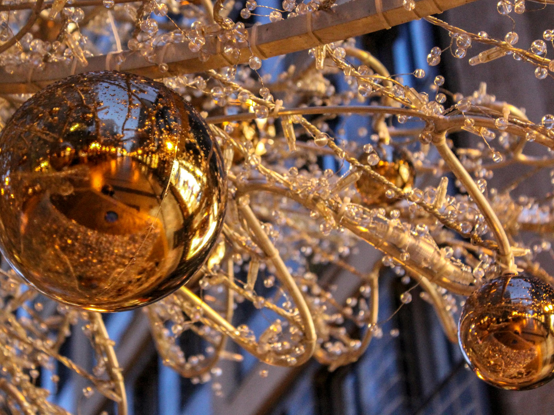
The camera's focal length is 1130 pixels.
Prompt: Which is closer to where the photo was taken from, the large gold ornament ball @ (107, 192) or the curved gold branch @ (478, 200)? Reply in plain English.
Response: The large gold ornament ball is nearer.

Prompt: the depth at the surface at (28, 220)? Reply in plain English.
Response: Roughly 89.0 cm.

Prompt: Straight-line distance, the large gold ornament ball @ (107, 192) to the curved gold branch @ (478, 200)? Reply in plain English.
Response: Straight line: 39.5 cm.

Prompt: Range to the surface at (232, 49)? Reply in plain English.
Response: 101.5 cm, roughly.

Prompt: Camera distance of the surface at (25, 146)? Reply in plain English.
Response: That's 89.6 cm.

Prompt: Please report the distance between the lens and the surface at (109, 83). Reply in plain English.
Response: Close to 91.9 cm.

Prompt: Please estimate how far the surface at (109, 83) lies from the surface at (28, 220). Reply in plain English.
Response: Roughly 13.0 cm.

